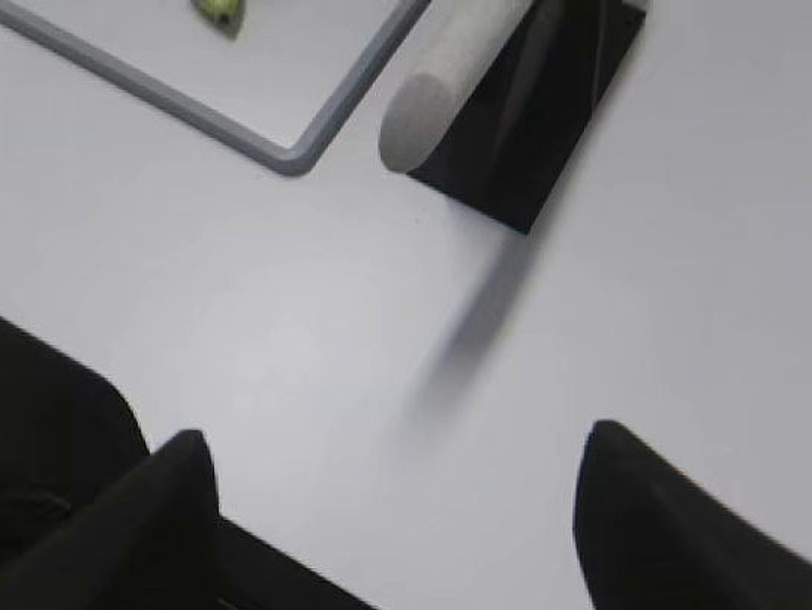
left-right and up-down from the gripper's centerline to the pale speckled knife handle - 1.4 cm right and 5.1 cm up
